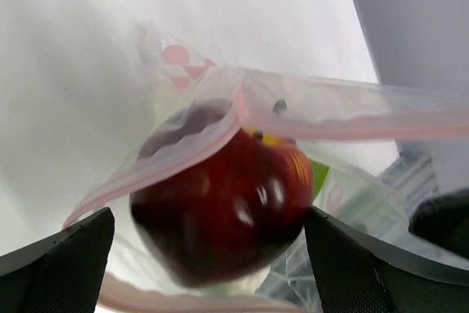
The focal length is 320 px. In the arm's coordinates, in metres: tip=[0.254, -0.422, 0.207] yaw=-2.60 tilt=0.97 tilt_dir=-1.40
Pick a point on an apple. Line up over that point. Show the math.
Apple: at (225, 206)
Where the gripper would land: (207, 214)
Gap right in the picture ≈ -0.007 m (measured in the arm's xy plane; from this camera angle, the point appears right of the landing spot)
Gap up in the picture ≈ 0.006 m
Picture right, in the arm's axes = (cos(yaw), sin(yaw)) = (cos(-2.60), sin(-2.60)) = (-0.857, -0.516)
Picture up, in the arm's axes = (-sin(yaw), cos(yaw)) = (0.516, -0.857)
Move = gap right × picture right + gap up × picture up = -0.007 × (-0.857, -0.516) + 0.006 × (0.516, -0.857) = (0.009, -0.002) m
New position = tip + move = (0.254, -0.422) + (0.009, -0.002) = (0.263, -0.424) m
Distance to move = √(0.009² + (-0.002)²) = 0.009 m
Lined up before the move (within 0.02 m)? 0.009 < 0.02, so yes
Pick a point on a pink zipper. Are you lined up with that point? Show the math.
Pink zipper: at (168, 168)
Where the gripper would land: (207, 214)
Gap right in the picture ≈ -0.025 m
Gap up in the picture ≈ 0.021 m
Picture right, in the arm's axes = (cos(yaw), sin(yaw)) = (cos(-2.60), sin(-2.60)) = (-0.857, -0.516)
Picture up, in the arm's axes = (-sin(yaw), cos(yaw)) = (0.516, -0.857)
Move = gap right × picture right + gap up × picture up = -0.025 × (-0.857, -0.516) + 0.021 × (0.516, -0.857) = (0.032, -0.005) m
New position = tip + move = (0.254, -0.422) + (0.032, -0.005) = (0.286, -0.427) m
Distance to move = √(0.032² + (-0.005)²) = 0.032 m
Lined up (within 0.02 m)? 0.032 ≥ 0.02, so no
